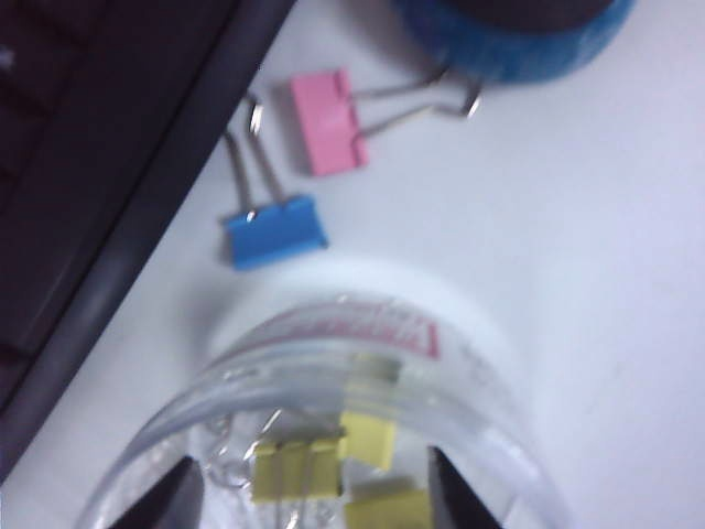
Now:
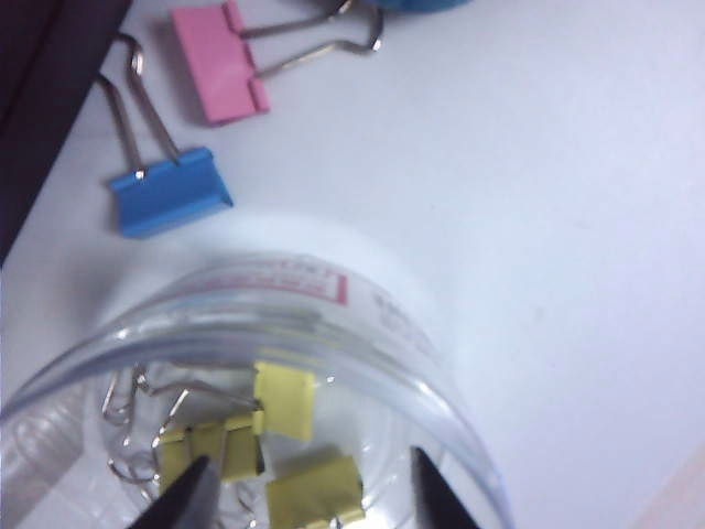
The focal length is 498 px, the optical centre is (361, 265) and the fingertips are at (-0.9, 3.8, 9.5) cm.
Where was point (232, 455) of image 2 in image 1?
[316, 475]
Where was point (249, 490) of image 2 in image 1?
[327, 509]
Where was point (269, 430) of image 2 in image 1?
[351, 456]
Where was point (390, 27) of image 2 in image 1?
[486, 93]
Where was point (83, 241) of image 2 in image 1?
[198, 272]
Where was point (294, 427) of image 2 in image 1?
[374, 456]
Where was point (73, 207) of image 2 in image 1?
[193, 241]
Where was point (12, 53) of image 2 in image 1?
[158, 115]
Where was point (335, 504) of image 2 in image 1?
out of view
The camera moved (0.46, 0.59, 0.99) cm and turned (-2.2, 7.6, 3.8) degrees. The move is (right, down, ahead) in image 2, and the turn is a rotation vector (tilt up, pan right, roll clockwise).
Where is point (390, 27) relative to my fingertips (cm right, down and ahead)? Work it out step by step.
Match in image 1: (486, 93)
Lens distortion: small
With the camera's turn undone = (486, 93) rotated by (2.2, -7.6, -3.8) degrees = (407, 70)
Parallax in y = 70 - 27 = 43 px
Pixels from centre = 70 - 265 = -195 px
Depth = (focal length · move down - pixels from centre · move ahead) / parallax = (498 · 0.59 - (-195) · 0.99) / 43 = (293.82 - (-193.05)) / 43 = 486.87 / 43 = 11.3 cm
Right of the camera = (x - centre x) · depth / focal length = (390 - 361) · 11.3 / 498 = 0.7 cm
Down from the camera = (y - centre y) · depth / focal length = (27 - 265) · 11.3 / 498 = -5.4 cm
From the fingertips = (right, down, depth) - fingertips = (0.7, -5.4, 11.3) - (-0.9, 3.8, 9.5) = (1.6, -9.2, 1.8) cm
Between the fingers? no
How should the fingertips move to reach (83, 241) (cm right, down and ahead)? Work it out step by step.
Match in image 1: (198, 272)
Lens distortion: small
With the camera's turn undone = (198, 272) rotated by (2.2, -7.6, -3.8) degrees = (121, 266)
Parallax in x = 121 - 83 = 38 px
Pixels from centre = 121 - 361 = -240 px
Depth = (focal length · move right - pixels from centre · move ahead) / parallax = (498 · 0.46 - (-240) · 0.99) / 38 = (229.08 - (-237.6)) / 38 = 466.68 / 38 = 12.3 cm
Right of the camera = (x - centre x) · depth / focal length = (83 - 361) · 12.3 / 498 = -6.9 cm
Down from the camera = (y - centre y) · depth / focal length = (241 - 265) · 12.3 / 498 = -0.6 cm
From the fingertips = (right, down, depth) - fingertips = (-6.9, -0.6, 12.3) - (-0.9, 3.8, 9.5) = (-6.0, -4.4, 2.8) cm
Between the fingers? no
